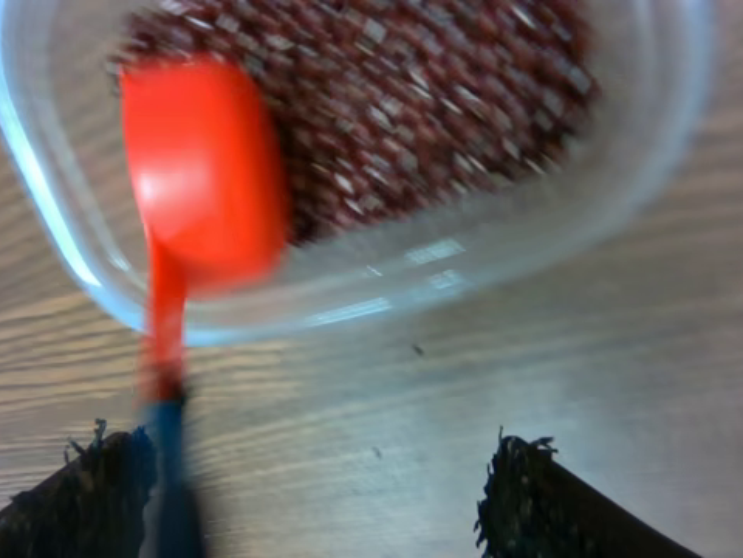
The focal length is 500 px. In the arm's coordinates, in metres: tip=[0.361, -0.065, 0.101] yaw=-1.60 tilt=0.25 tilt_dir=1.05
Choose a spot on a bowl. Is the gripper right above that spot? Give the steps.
Bowl: at (393, 268)
Spot straight below the gripper: (388, 281)
Gap right in the picture: about 0.002 m
Gap up in the picture: about 0.005 m
Picture right, in the arm's axes = (cos(yaw), sin(yaw)) = (cos(-1.60), sin(-1.60)) = (-0.029, -1.000)
Picture up, in the arm's axes = (-sin(yaw), cos(yaw)) = (1.000, -0.029)
Move = gap right * picture right + gap up * picture up = 0.002 * (-0.029, -1.000) + 0.005 * (1.000, -0.029) = (0.005, -0.002) m
New position = tip + move = (0.361, -0.065) + (0.005, -0.002) = (0.366, -0.067) m
Distance to move = sqrt(0.005^2 + (-0.002)^2) = 0.005 m
Lined up (within 0.02 m)? 0.005 < 0.02, so yes
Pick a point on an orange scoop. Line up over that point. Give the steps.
Orange scoop: at (208, 177)
Spot straight below the gripper: (388, 281)
Gap right in the picture: about -0.039 m
Gap up in the picture: about 0.047 m
Picture right, in the arm's axes = (cos(yaw), sin(yaw)) = (cos(-1.60), sin(-1.60)) = (-0.029, -1.000)
Picture up, in the arm's axes = (-sin(yaw), cos(yaw)) = (1.000, -0.029)
Move = gap right * picture right + gap up * picture up = -0.039 * (-0.029, -1.000) + 0.047 * (1.000, -0.029) = (0.048, 0.038) m
New position = tip + move = (0.361, -0.065) + (0.048, 0.038) = (0.409, -0.027) m
Distance to move = sqrt(0.048^2 + 0.038^2) = 0.061 m
Lined up before the move (within 0.02 m)? 0.061 >= 0.02, so no
